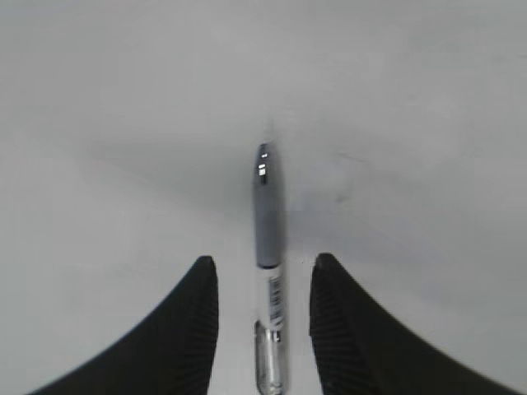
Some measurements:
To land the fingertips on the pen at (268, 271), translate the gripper 0 centimeters right, 4 centimeters down and 6 centimeters forward.
